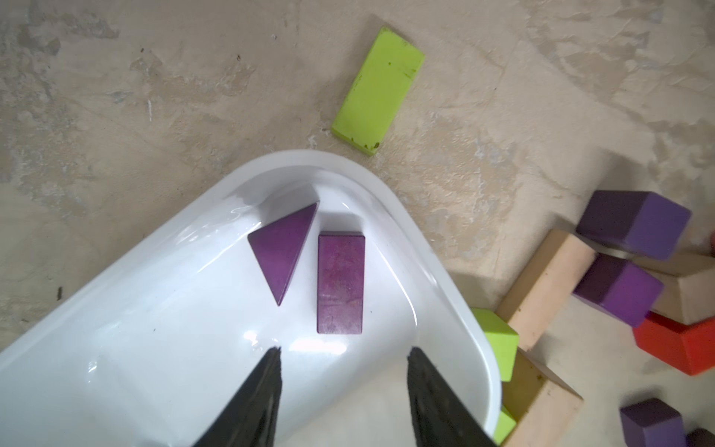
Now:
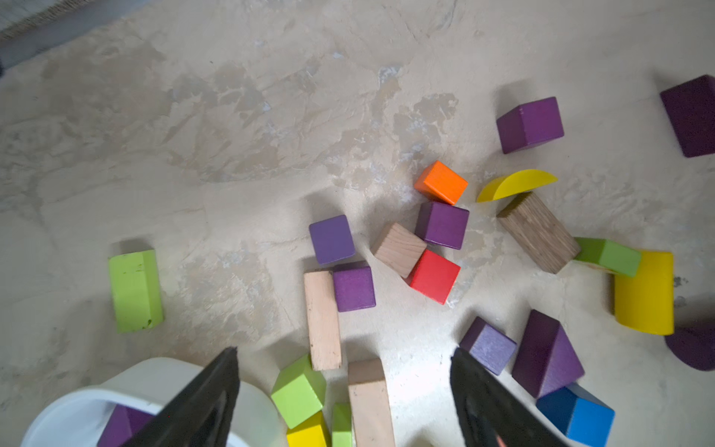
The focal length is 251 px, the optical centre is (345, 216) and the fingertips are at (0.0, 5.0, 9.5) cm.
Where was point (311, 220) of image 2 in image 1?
[598, 183]
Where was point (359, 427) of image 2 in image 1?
[524, 424]
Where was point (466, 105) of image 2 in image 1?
out of view
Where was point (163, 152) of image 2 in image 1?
out of view
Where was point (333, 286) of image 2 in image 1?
[588, 270]
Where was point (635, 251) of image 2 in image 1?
out of view
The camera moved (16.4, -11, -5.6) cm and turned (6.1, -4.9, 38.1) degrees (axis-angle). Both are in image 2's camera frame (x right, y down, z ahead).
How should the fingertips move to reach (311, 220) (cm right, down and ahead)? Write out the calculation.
In image 1: (598, 183)
Lens distortion: small
With the camera's turn undone = (598, 183) rotated by (-6.1, 4.9, -38.1) degrees = (560, 45)
Disparity in x = 560 − 311 = 249 px
Pixels from centre = 560 − 345 = 215 px
Depth = (focal length × move right − pixels from centre × move ahead) ÷ disparity = (251 × 16.4 − 215 × (-5.6)) ÷ 249 = (4116.4 − (-1204)) ÷ 249 = 5320.4 ÷ 249 = 21.4 cm
Right of the camera = (x − centre x) × depth ÷ focal length = (311 − 345) × 21.4 ÷ 251 = -2.9 cm
Down from the camera = (y − centre y) × depth ÷ focal length = (220 − 216) × 21.4 ÷ 251 = 0.3 cm
From the fingertips = (right, down, depth) − fingertips = (-2.9, 0.3, 21.4) − (0.0, 5.0, 9.5) = (-2.9, -4.7, 11.9) cm
If I closed now, would that point be between the fingertips? no
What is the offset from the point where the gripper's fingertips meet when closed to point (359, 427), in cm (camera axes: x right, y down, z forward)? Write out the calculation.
In image 1: (524, 424)
Lens distortion: small
With the camera's turn undone = (524, 424) rotated by (-6.1, 4.9, -38.1) degrees = (691, 297)
Disparity in x = 691 − 359 = 332 px
Pixels from centre = 691 − 345 = 346 px
Depth = (focal length × move right − pixels from centre × move ahead) ÷ disparity = (251 × 16.4 − 346 × (-5.6)) ÷ 332 = (4116.4 − (-1937.6)) ÷ 332 = 6054 ÷ 332 = 18.2 cm
Right of the camera ≈ 1.0 cm
Down from the camera ≈ 14.4 cm
From the fingertips = (right, down, depth) − fingertips = (1.0, 14.4, 18.2) − (0.0, 5.0, 9.5) = (1.0, 9.4, 8.7) cm
If I closed now, would that point be between the fingertips? no
